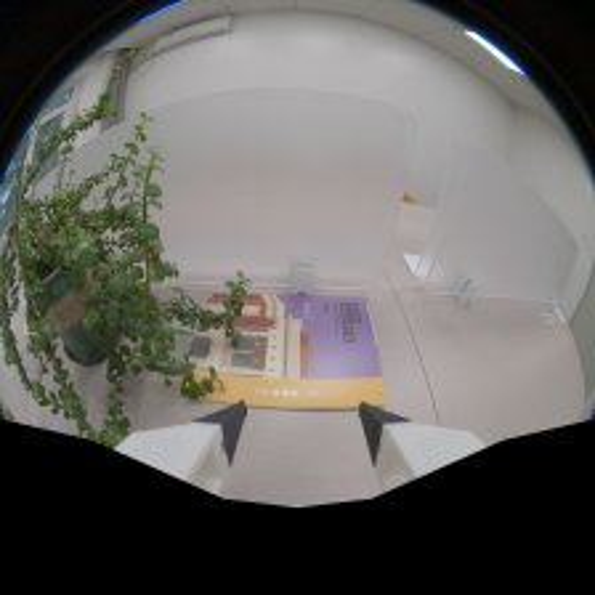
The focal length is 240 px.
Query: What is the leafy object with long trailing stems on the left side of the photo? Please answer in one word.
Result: Plant
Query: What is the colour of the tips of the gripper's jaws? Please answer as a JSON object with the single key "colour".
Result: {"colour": "black"}
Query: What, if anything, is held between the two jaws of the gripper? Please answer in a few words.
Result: Nothing
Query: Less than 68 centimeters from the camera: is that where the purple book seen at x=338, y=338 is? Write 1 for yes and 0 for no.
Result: 1
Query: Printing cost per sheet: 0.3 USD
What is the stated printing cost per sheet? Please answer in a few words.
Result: 0.3 USD
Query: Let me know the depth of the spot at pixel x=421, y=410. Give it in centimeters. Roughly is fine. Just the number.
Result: 24
